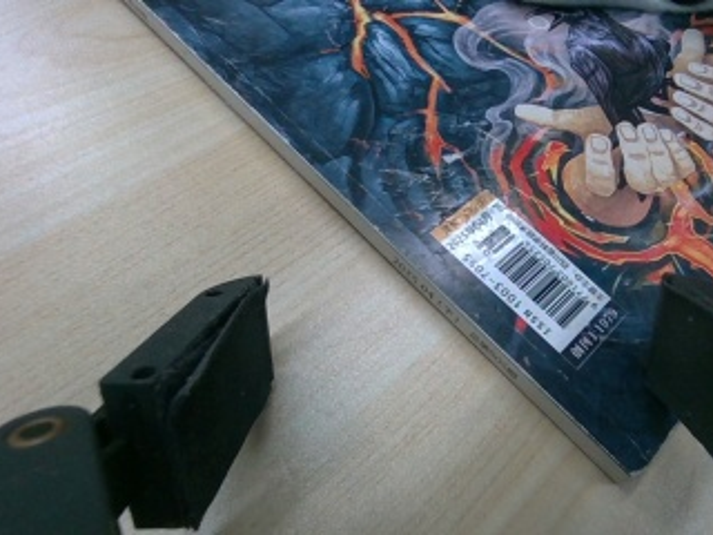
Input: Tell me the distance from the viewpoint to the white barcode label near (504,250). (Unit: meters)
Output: 0.114 m
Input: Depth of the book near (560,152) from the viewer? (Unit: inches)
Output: 5.1 in
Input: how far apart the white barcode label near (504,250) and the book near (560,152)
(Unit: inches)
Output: 1.4 in
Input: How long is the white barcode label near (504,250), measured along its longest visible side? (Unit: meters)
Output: 0.039 m
